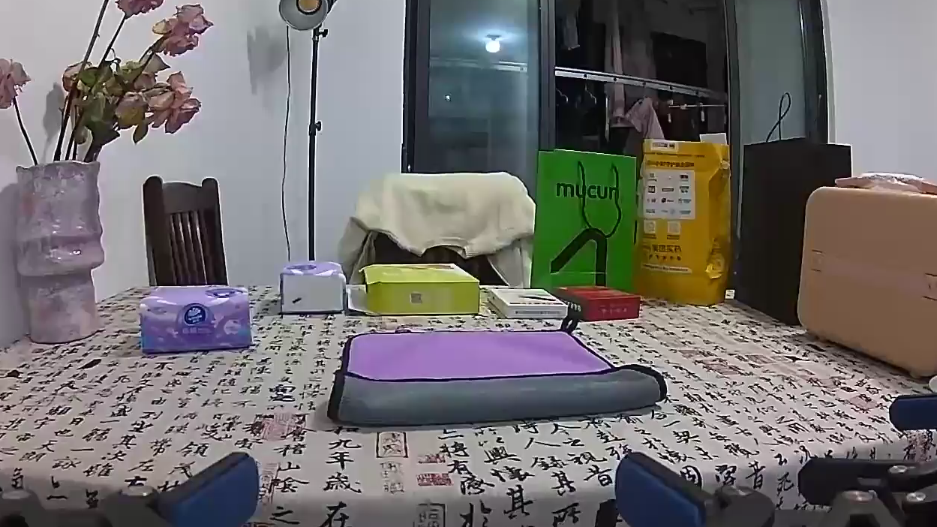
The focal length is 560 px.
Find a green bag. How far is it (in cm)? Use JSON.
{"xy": [584, 233], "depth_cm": 99.8}
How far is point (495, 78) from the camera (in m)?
2.463
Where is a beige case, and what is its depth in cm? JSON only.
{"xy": [893, 277], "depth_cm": 56.7}
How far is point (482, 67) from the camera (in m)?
2.442
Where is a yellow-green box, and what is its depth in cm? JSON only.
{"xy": [419, 287], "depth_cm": 85.8}
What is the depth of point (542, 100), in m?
2.459
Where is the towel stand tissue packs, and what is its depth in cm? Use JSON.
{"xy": [193, 317], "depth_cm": 62.0}
